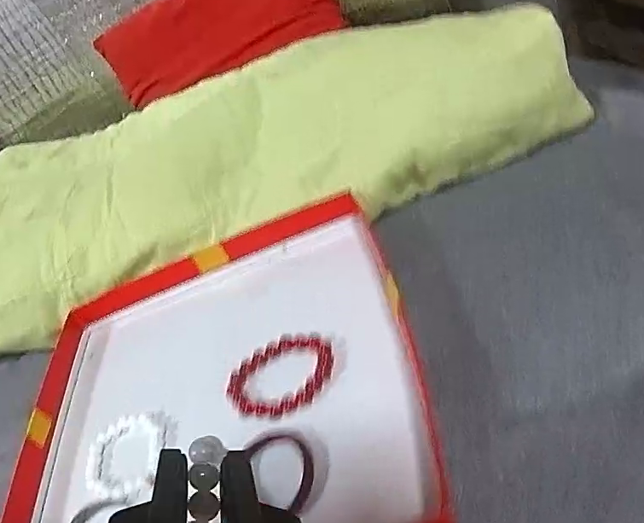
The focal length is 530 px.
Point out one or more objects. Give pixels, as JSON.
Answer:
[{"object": "clear bead bracelet", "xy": [205, 498]}]

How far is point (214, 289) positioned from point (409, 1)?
71.0cm

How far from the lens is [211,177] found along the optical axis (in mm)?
446

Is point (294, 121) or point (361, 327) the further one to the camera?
point (294, 121)

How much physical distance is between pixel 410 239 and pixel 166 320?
0.199 m

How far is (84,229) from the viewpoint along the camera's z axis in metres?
0.429

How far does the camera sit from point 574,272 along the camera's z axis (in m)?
0.300

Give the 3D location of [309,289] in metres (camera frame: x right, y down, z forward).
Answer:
(-0.009, 0.019, 0.362)

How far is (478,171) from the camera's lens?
41.4cm

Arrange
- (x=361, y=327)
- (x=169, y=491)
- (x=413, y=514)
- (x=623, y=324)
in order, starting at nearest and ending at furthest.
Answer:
(x=169, y=491) → (x=413, y=514) → (x=623, y=324) → (x=361, y=327)

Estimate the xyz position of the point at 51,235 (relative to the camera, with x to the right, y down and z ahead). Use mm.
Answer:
(-244, -28, 433)

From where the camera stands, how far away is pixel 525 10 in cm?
37.9

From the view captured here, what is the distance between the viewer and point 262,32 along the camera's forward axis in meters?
0.786

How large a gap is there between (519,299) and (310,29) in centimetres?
62.5

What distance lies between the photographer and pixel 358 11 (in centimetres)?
87.1

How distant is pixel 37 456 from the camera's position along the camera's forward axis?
0.311 m

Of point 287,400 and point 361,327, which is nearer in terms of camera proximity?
point 287,400

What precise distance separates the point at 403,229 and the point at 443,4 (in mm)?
651
